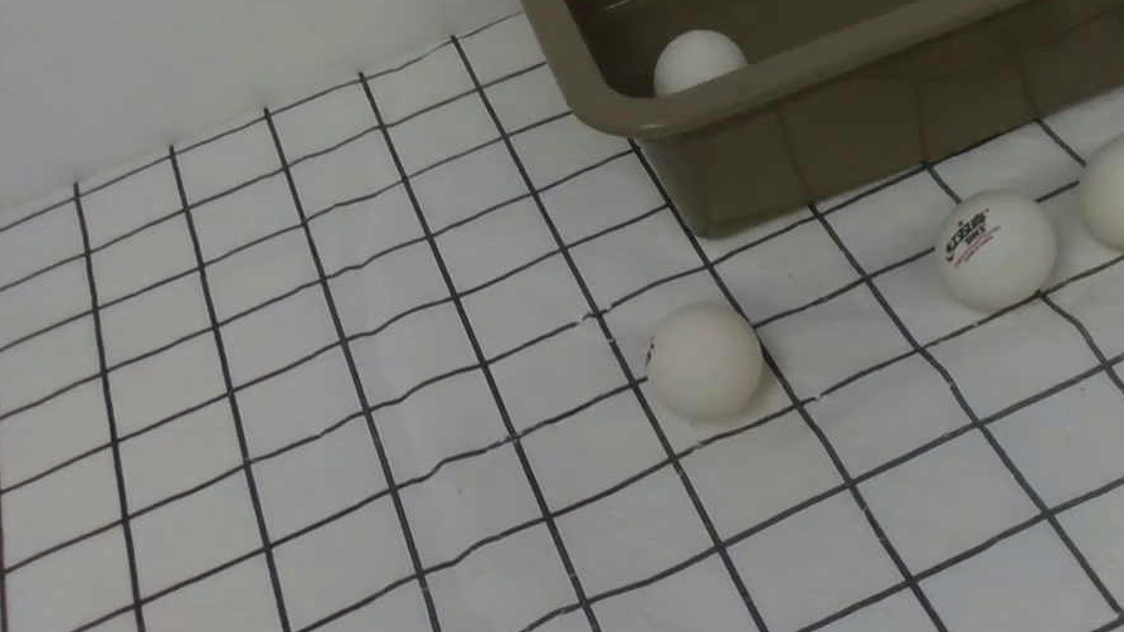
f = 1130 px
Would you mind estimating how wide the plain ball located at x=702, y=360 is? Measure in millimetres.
40 mm
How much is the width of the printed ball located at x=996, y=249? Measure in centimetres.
3.9 cm
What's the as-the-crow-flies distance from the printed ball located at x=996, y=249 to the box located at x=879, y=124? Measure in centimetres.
7.1 cm
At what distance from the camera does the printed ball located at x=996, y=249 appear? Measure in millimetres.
379 mm
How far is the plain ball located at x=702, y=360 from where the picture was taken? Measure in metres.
0.376 m
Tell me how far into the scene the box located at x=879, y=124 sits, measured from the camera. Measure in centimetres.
41.4 cm
